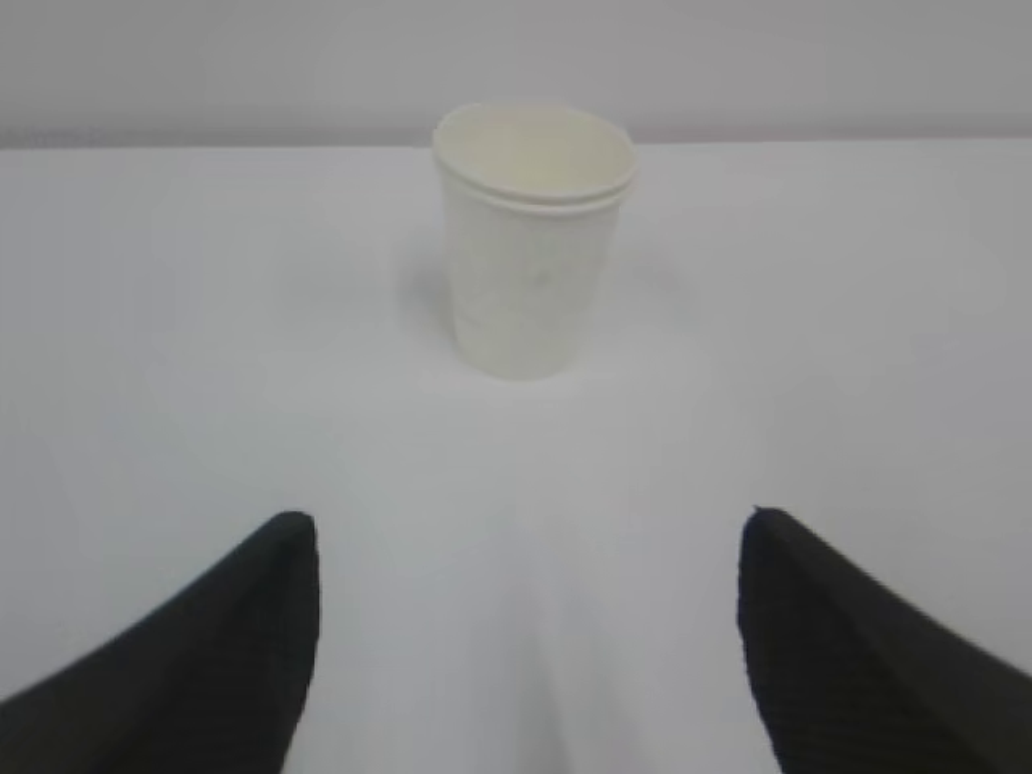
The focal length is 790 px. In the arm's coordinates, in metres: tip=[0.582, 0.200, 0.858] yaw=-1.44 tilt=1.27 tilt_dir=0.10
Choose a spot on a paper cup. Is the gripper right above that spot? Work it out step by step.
Paper cup: at (532, 242)
Spot straight below the gripper: below the picture
Error right in the picture ≈ 0.007 m
Error up in the picture ≈ 0.162 m
Picture right, in the arm's axes = (cos(yaw), sin(yaw)) = (cos(-1.44), sin(-1.44)) = (0.130, -0.991)
Picture up, in the arm's axes = (-sin(yaw), cos(yaw)) = (0.991, 0.130)
Move = error right * picture right + error up * picture up = 0.007 * (0.130, -0.991) + 0.162 * (0.991, 0.130) = (0.161, 0.014) m
Goal = tip + move = (0.582, 0.200) + (0.161, 0.014) = (0.743, 0.214) m
Length of the move = sqrt(0.161^2 + 0.014^2) = 0.162 m
Lined up (within 0.02 m)? 0.162 >= 0.02, so no
